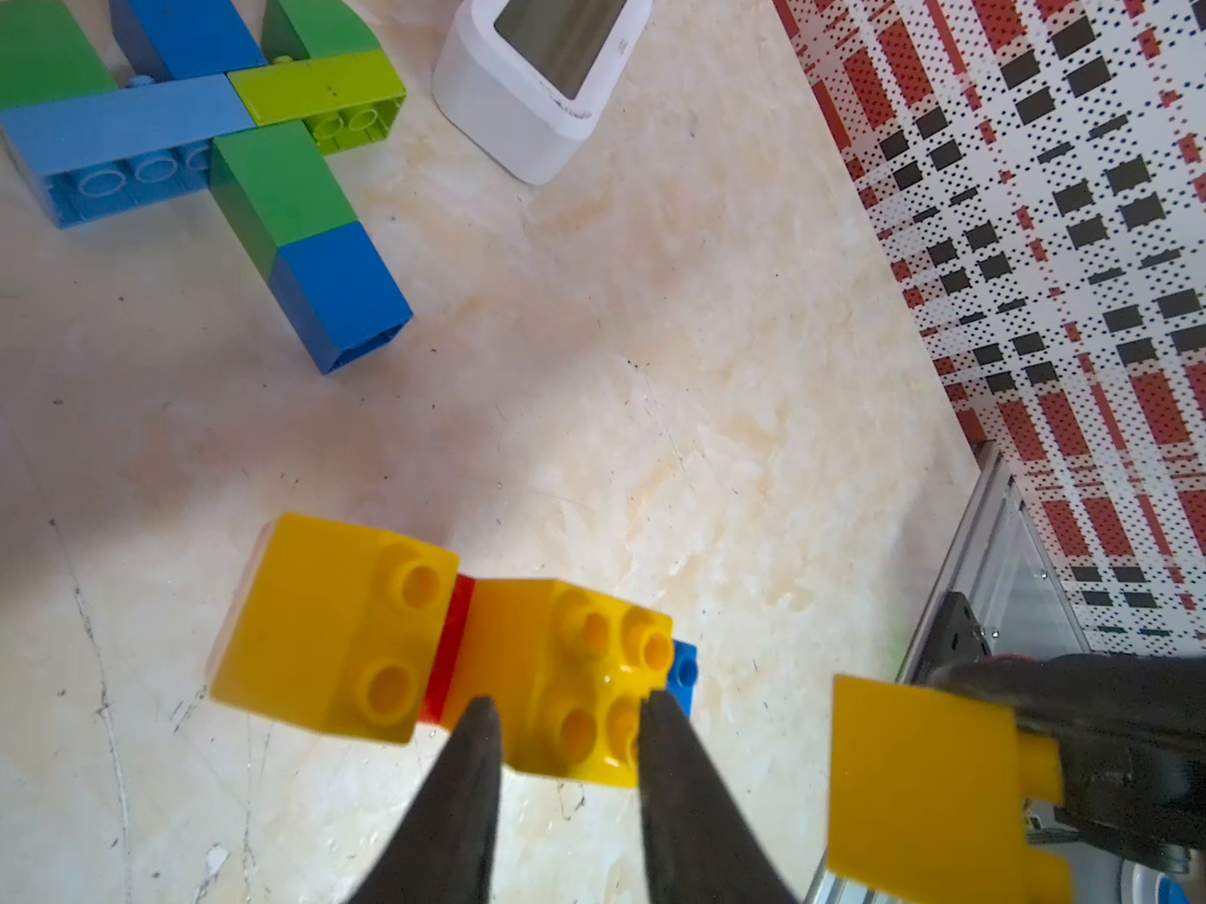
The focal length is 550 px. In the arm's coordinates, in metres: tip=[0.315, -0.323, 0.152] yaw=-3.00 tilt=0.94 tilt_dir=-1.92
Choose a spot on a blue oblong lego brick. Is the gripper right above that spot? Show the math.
Blue oblong lego brick: at (182, 35)
Where the gripper would land: (555, 720)
Gap right in the picture ≈ -0.092 m
Gap up in the picture ≈ 0.190 m
Picture right, in the arm's axes = (cos(yaw), sin(yaw)) = (cos(-3.00), sin(-3.00)) = (-0.990, -0.141)
Picture up, in the arm's axes = (-sin(yaw), cos(yaw)) = (0.141, -0.990)
Move = gap right × picture right + gap up × picture up = -0.092 × (-0.990, -0.141) + 0.190 × (0.141, -0.990) = (0.118, -0.175) m
New position = tip + move = (0.315, -0.323) + (0.118, -0.175) = (0.433, -0.498) m
Distance to move = √(0.118² + (-0.175)²) = 0.211 m
Lined up (within 0.02 m)? 0.211 ≥ 0.02, so no
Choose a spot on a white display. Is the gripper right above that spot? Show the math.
White display: at (551, 18)
Where the gripper would land: (555, 720)
Gap right in the picture ≈ 0.042 m
Gap up in the picture ≈ 0.271 m
Picture right, in the arm's axes = (cos(yaw), sin(yaw)) = (cos(-3.00), sin(-3.00)) = (-0.990, -0.141)
Picture up, in the arm's axes = (-sin(yaw), cos(yaw)) = (0.141, -0.990)
Move = gap right × picture right + gap up × picture up = 0.042 × (-0.990, -0.141) + 0.271 × (0.141, -0.990) = (-0.003, -0.274) m
New position = tip + move = (0.315, -0.323) + (-0.003, -0.274) = (0.312, -0.597) m
Distance to move = √((-0.003)² + (-0.274)²) = 0.274 m
Lined up (within 0.02 m)? 0.274 ≥ 0.02, so no
